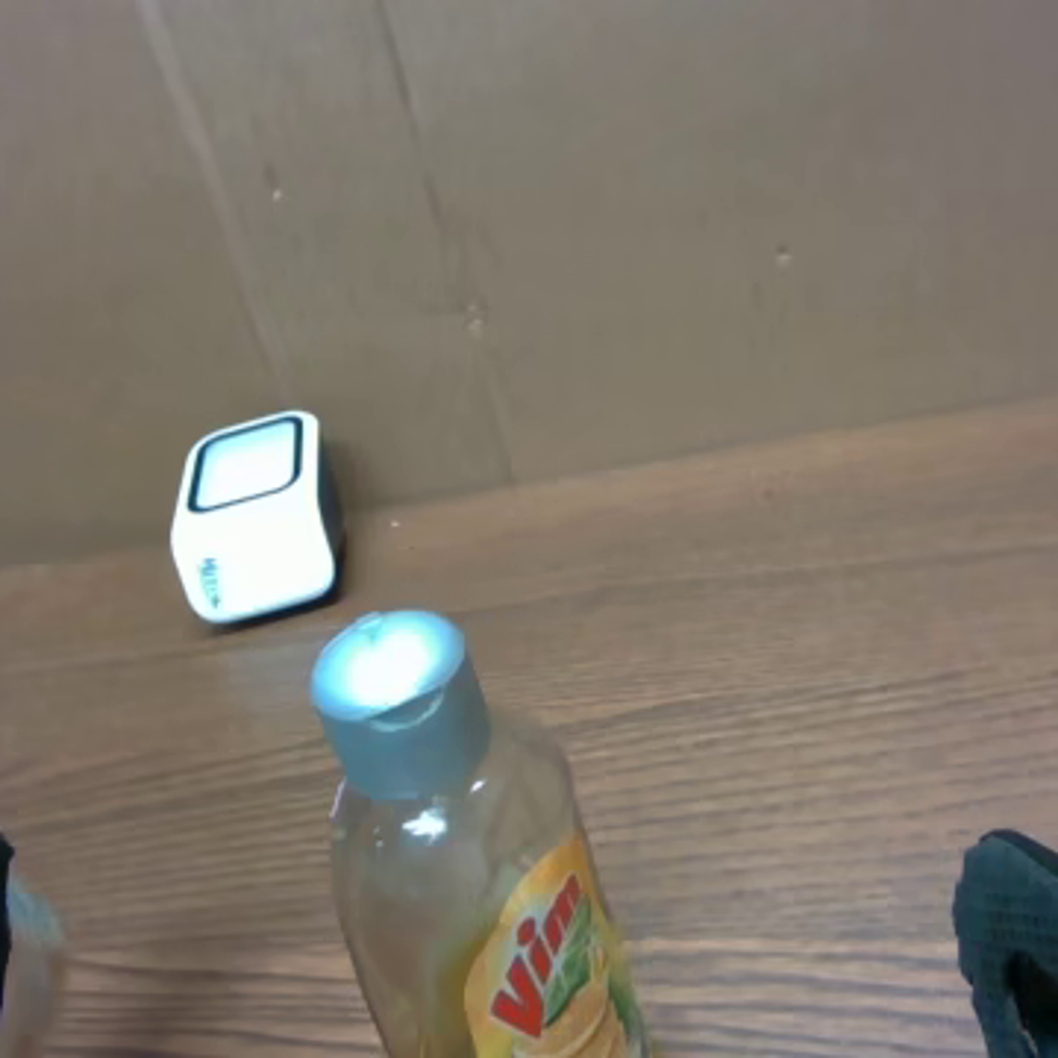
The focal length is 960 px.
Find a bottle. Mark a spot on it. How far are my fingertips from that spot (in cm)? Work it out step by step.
Where the fingertips would meet: pixel (501, 875), depth ≈ 9.5 cm
Bottle: pixel (489, 956), depth ≈ 18.9 cm
Ahead = object depth − fingertip depth = 18.9 − 9.5 = 9.4 cm
Right of the fingertips ≈ -0.3 cm
Down from the fingertips ≈ 5.1 cm
Straight-line distance = √(ahead² + right² + down²) = √(9.4² + (-0.3)² + 5.1²) = 10.7 cm
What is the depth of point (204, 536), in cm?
54.3
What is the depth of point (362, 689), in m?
0.176
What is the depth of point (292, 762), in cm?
43.6
